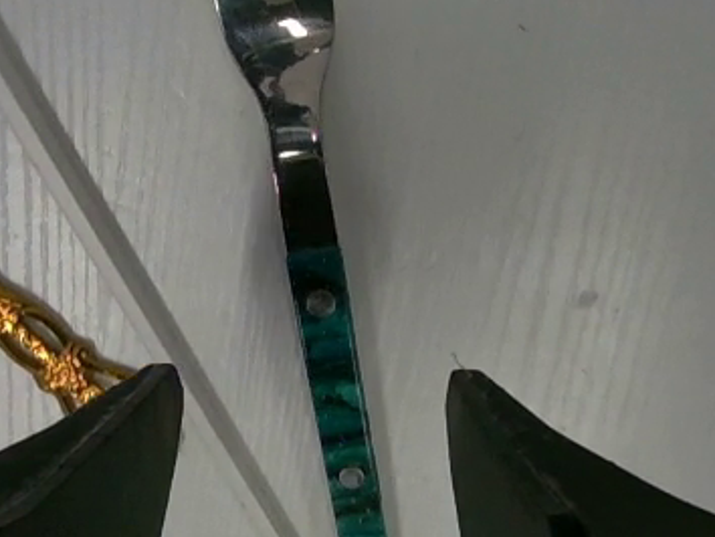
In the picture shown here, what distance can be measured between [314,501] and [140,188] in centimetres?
8.9

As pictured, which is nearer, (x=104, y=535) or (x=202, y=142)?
(x=104, y=535)

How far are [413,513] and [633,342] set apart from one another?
0.228ft

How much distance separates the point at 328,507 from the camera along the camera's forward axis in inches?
7.82

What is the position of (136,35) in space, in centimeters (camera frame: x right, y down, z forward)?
(-4.5, -4.7, 16.0)

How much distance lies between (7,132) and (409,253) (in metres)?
0.090

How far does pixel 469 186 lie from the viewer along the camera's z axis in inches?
6.83

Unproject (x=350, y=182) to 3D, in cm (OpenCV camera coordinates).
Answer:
(-0.2, -1.8, 17.2)

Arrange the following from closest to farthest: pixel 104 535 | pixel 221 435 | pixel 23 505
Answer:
pixel 23 505, pixel 104 535, pixel 221 435

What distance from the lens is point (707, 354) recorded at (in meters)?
0.190

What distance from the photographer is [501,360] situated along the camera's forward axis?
0.188 metres

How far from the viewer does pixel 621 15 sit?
0.536 feet

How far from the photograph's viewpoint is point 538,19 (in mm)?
163

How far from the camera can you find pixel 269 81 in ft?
0.528

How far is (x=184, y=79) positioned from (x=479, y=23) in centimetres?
6.1

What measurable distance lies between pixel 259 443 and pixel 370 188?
6.9 centimetres

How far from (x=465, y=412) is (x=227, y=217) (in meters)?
0.073

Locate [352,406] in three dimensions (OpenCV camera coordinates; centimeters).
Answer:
(-0.1, 3.2, 18.0)

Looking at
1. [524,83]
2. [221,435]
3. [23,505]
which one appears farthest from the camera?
[221,435]

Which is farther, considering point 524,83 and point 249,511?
point 249,511

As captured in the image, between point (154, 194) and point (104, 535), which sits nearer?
point (104, 535)

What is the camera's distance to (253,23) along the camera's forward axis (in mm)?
157

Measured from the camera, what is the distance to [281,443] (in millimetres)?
192
